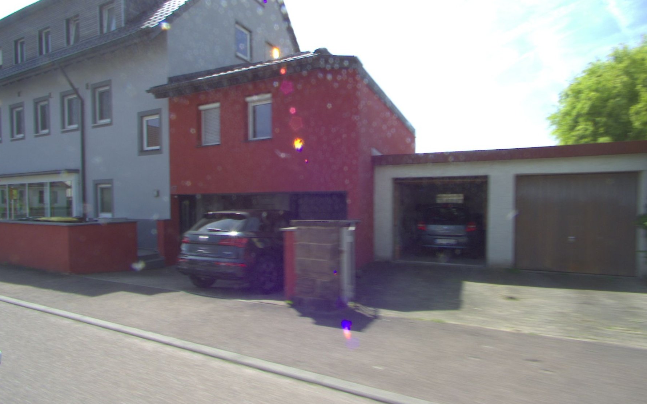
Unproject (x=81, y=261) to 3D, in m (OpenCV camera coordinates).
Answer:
(-5.93, 1.39, 8.59)

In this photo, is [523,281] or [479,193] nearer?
[523,281]

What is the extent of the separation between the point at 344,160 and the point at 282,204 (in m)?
3.63

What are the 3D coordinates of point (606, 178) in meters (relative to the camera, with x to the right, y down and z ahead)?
(6.00, -0.48, 7.68)

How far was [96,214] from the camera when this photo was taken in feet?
41.6

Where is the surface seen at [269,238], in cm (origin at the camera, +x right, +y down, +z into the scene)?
(-106, 70, 700)

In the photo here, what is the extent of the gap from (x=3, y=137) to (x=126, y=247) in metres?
11.4

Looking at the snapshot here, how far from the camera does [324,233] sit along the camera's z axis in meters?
5.09

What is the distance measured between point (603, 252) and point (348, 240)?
6.09m

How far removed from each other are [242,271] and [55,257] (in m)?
5.67

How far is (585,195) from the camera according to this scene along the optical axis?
25.6 ft

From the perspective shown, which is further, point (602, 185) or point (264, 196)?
point (264, 196)

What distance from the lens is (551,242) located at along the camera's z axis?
8049 mm

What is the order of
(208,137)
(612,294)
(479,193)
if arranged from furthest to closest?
(479,193), (208,137), (612,294)

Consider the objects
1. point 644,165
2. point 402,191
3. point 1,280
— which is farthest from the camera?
point 402,191

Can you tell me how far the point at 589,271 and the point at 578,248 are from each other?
514 millimetres

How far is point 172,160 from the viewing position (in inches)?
431

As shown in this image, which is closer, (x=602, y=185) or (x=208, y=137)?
(x=602, y=185)

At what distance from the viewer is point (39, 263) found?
9058mm

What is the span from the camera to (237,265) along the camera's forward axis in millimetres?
6340

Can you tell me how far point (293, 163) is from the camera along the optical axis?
8.97m

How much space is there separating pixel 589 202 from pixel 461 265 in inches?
116

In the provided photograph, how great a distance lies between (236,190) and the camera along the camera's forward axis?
32.1 feet
